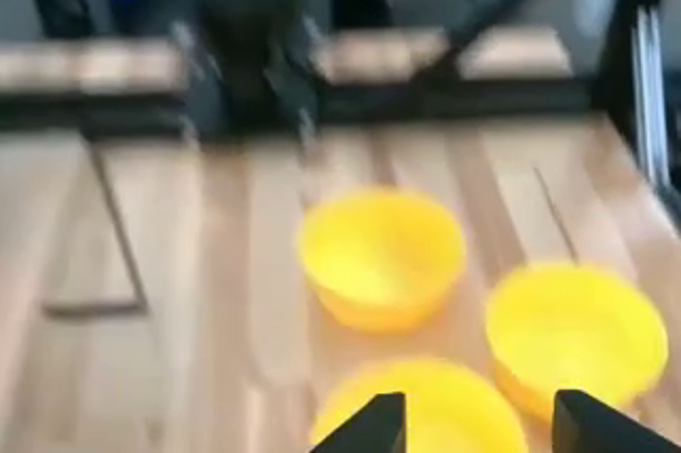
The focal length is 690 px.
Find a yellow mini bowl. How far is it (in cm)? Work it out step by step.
Location: (576, 333)
Opposite edges: (494, 351), (662, 322)
Size in pixels = sqrt((662 - 494)^2 + (351 - 322)^2) = 170 px
Physical size ≈ 11.4 cm
Depth = focal length * physical size / size in pixels = 690 * 11.4 / 170 = 46.3 cm
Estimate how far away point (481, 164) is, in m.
0.643
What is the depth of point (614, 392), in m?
0.451
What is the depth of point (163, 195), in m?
0.589
